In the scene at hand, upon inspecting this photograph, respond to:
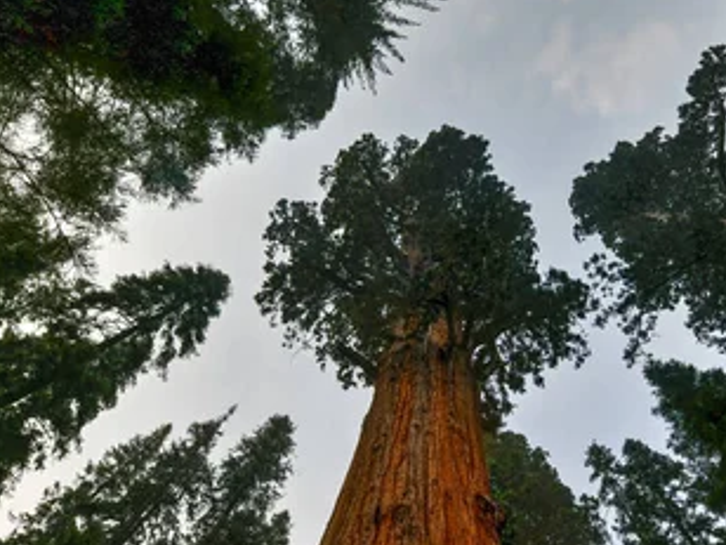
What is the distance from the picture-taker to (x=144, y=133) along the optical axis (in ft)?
18.1

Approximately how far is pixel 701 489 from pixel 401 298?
9.40 meters

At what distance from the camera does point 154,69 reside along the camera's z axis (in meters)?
4.56

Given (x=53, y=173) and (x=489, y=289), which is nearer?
(x=53, y=173)

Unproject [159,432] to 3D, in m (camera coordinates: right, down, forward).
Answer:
(-7.01, 5.57, 18.89)

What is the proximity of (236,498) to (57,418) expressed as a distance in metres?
6.24

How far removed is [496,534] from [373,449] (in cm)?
112

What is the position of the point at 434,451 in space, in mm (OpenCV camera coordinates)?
(568, 1257, 3518)

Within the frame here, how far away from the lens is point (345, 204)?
9353mm

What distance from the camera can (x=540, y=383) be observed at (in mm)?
7241

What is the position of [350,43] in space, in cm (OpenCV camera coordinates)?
(-15, -439, 875)

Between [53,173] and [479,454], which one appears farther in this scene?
[53,173]

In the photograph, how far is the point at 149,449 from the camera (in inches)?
679

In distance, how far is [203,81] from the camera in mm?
4752

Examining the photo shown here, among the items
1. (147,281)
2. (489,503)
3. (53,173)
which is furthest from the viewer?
(147,281)

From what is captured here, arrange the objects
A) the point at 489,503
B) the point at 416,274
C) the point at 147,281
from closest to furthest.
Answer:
1. the point at 489,503
2. the point at 416,274
3. the point at 147,281

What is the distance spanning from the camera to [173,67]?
15.0ft

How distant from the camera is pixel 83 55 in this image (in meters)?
4.32

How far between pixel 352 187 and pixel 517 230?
340 cm

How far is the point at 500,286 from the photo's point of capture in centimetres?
644

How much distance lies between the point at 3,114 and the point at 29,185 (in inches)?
29.3

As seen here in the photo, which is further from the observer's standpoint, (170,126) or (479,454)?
(170,126)

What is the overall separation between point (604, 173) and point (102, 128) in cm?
1735
